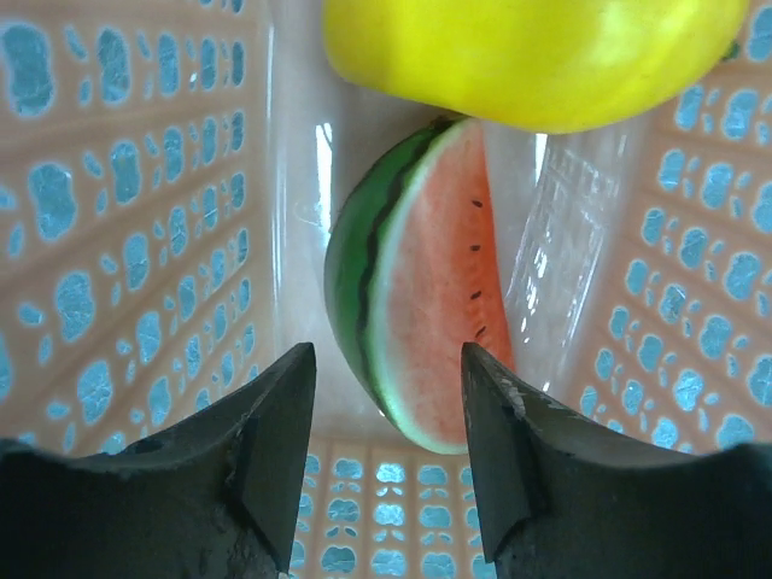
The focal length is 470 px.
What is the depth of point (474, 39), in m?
0.123
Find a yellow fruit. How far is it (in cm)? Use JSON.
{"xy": [531, 54], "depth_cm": 12.4}
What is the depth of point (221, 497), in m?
0.064
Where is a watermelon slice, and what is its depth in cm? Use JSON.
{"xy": [422, 314], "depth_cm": 16.3}
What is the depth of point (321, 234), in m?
0.210
